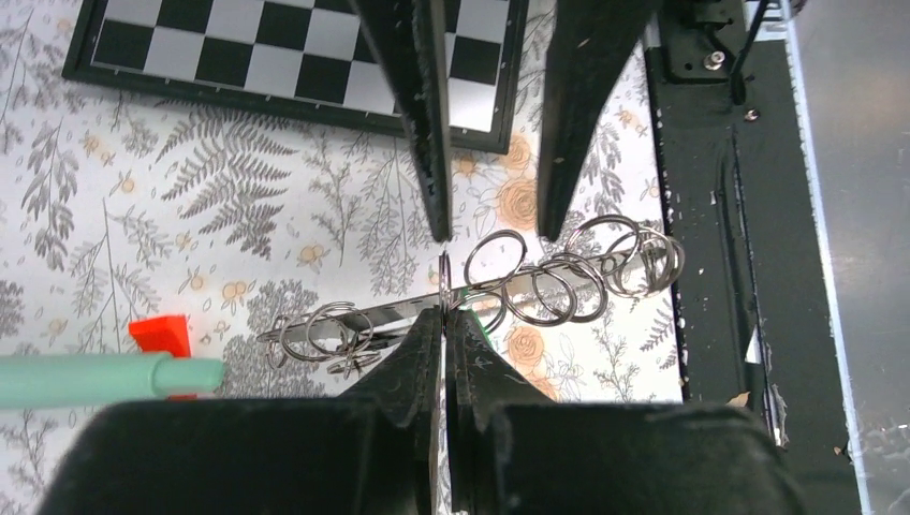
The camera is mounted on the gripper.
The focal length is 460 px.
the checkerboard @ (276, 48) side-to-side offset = left by 12.9 cm
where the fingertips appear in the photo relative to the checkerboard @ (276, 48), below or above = below
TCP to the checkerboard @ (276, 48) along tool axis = 25.0 cm
